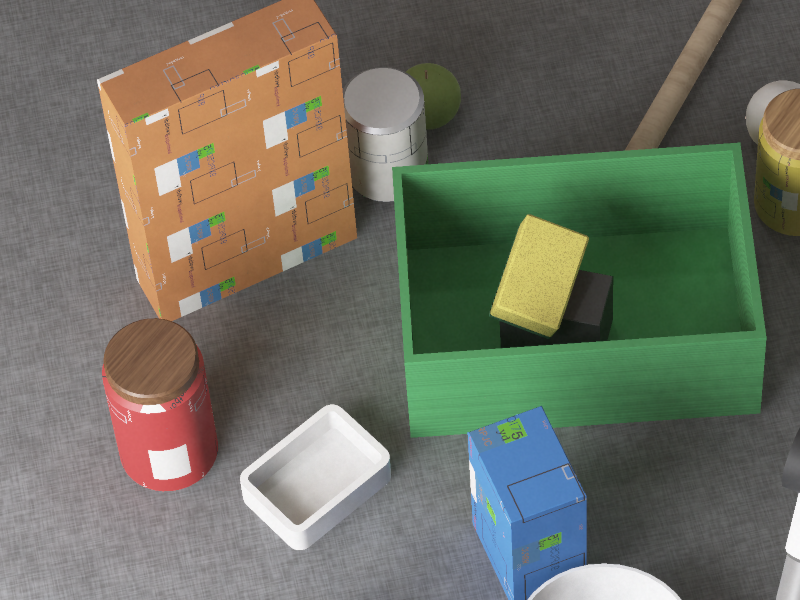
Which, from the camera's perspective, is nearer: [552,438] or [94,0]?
[552,438]

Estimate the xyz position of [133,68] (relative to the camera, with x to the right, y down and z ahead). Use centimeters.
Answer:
(-21.7, -18.9, 277.1)

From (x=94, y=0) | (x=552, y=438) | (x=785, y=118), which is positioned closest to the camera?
(x=552, y=438)

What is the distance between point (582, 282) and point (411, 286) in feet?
0.563

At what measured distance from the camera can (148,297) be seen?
299.4 cm

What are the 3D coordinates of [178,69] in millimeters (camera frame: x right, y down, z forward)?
(-181, -188, 2768)

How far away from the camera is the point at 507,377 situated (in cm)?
283.7

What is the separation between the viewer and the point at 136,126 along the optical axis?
2746mm

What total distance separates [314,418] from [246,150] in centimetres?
23.7

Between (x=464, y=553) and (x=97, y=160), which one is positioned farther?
(x=97, y=160)

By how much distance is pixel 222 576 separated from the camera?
9.330 feet

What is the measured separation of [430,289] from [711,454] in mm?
295

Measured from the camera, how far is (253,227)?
9.631 feet

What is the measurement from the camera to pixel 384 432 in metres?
2.914

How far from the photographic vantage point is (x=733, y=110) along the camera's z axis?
308.5cm

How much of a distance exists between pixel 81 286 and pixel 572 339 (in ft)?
1.461

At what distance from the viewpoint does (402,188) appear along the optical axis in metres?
2.932
